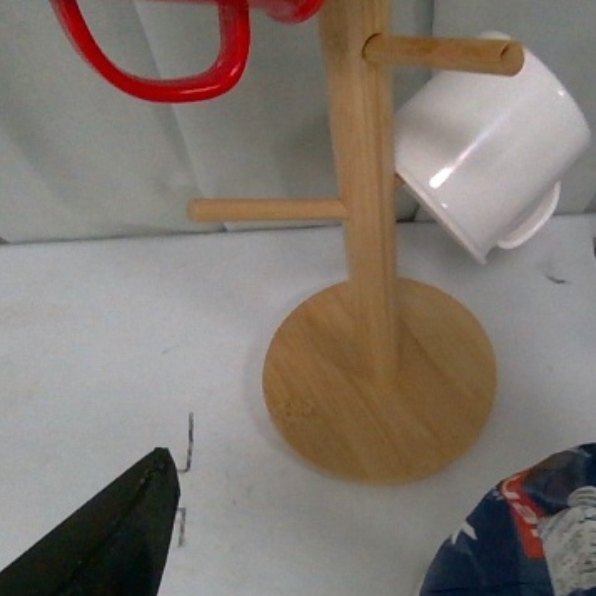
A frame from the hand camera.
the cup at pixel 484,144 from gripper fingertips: 17 centimeters
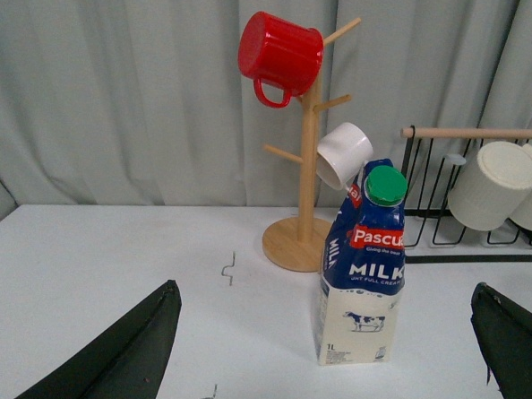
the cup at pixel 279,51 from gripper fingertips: 31 centimeters
